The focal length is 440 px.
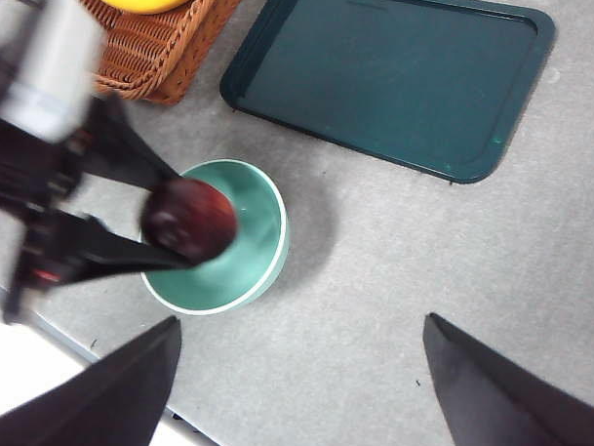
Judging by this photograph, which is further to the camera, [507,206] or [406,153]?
[406,153]

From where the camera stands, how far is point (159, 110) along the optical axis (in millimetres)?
456

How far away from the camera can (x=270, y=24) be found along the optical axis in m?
0.45

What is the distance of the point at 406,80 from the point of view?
380 millimetres

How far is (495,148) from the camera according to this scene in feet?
1.09

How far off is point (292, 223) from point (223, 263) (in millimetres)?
67

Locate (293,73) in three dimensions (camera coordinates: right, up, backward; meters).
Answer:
(-0.004, 0.142, -0.419)

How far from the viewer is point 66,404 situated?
0.259ft

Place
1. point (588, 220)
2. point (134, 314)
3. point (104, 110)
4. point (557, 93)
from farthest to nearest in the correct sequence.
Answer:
point (134, 314)
point (557, 93)
point (588, 220)
point (104, 110)

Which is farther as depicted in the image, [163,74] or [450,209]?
[163,74]

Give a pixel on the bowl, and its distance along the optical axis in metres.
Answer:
(260, 254), 0.363 metres

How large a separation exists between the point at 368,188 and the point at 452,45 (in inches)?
5.76

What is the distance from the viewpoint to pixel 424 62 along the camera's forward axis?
0.38m

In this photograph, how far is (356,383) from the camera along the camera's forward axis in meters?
0.31

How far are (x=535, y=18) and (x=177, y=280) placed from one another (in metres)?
0.36

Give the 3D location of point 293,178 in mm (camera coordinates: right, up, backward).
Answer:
(-3, 39, -385)

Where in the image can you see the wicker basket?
(164, 49)

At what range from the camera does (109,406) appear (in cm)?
8.6

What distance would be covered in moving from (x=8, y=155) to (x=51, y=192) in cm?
2.5

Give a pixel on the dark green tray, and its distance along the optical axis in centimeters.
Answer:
(391,78), 38.5 centimeters
